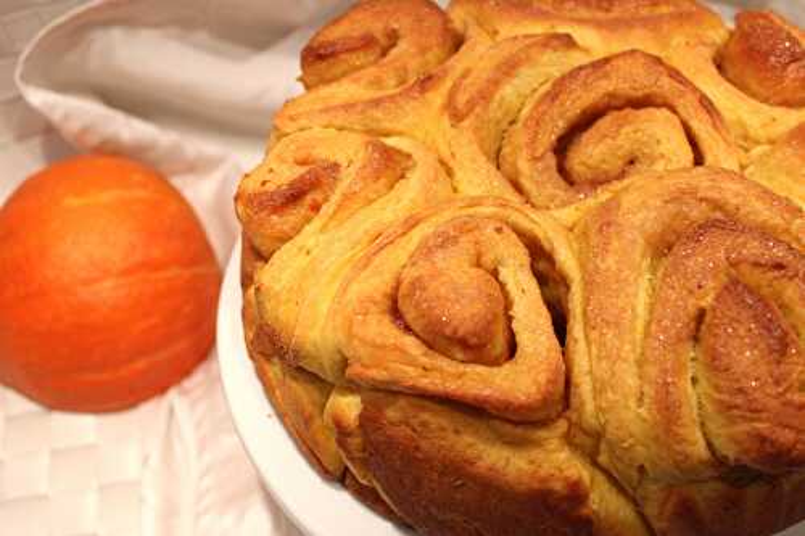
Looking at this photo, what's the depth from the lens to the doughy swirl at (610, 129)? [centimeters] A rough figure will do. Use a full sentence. The estimated depth of the doughy swirl at (610, 129) from the camera is 48 cm.
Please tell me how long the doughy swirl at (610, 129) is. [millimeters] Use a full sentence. The estimate for the length of the doughy swirl at (610, 129) is 73 mm.
